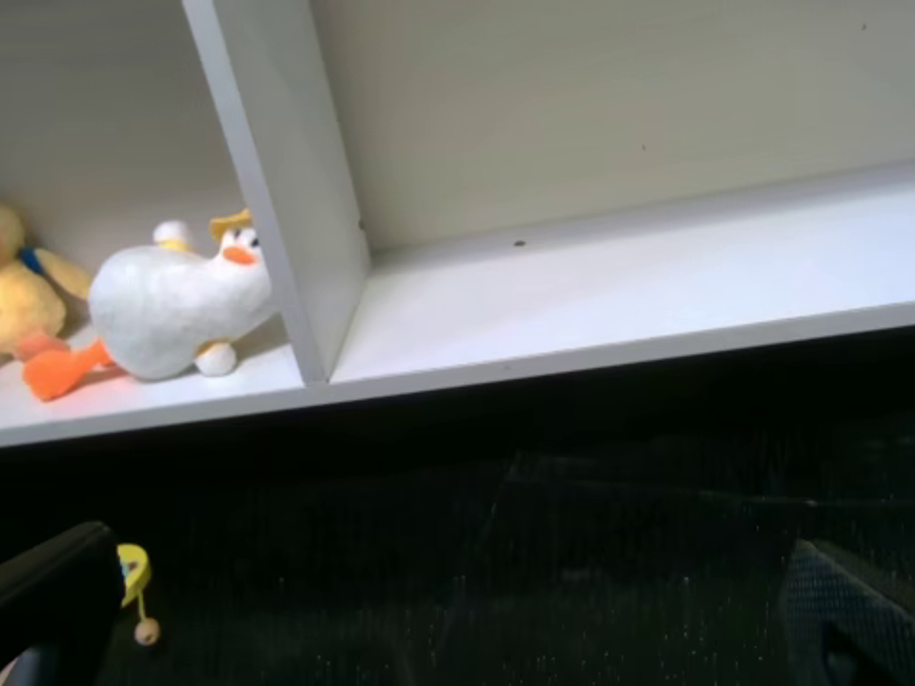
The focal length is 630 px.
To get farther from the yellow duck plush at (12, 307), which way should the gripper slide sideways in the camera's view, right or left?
Right
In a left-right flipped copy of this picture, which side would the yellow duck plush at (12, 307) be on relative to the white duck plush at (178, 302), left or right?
Right
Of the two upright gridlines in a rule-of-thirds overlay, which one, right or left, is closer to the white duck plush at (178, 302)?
Left
